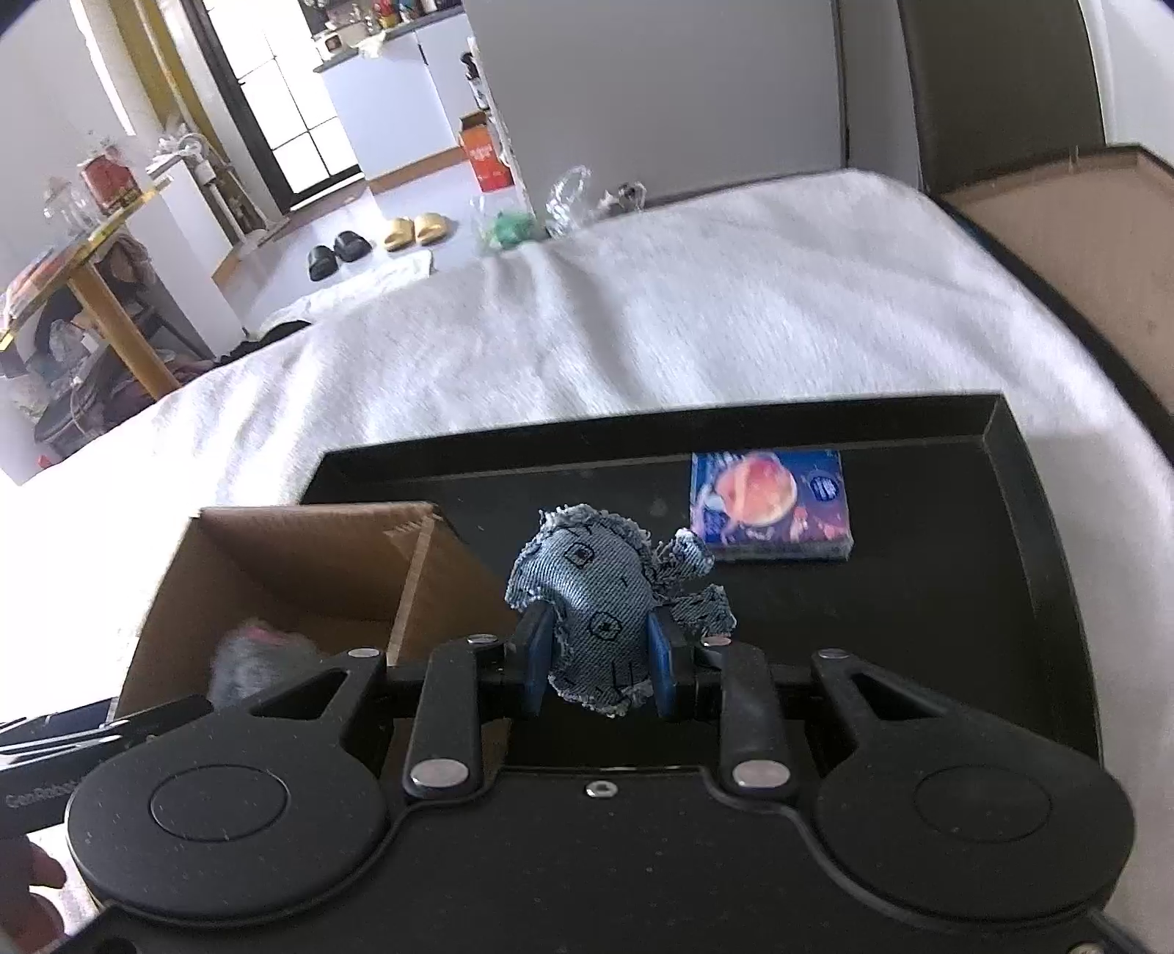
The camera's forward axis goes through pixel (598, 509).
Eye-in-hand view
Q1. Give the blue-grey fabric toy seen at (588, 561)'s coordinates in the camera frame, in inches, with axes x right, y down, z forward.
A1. (-0.1, 0.7, 5.0)

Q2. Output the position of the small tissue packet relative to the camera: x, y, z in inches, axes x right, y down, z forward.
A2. (2.6, 0.4, 9.0)

